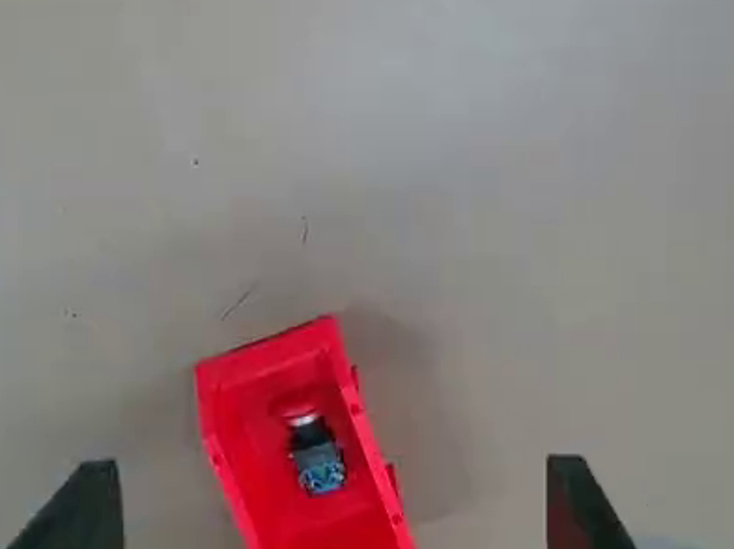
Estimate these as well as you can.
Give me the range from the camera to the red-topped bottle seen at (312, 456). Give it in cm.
56.6 cm
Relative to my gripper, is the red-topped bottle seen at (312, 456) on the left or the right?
left
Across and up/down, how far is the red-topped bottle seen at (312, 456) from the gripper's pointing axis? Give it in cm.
4.5 cm left; 18.5 cm down
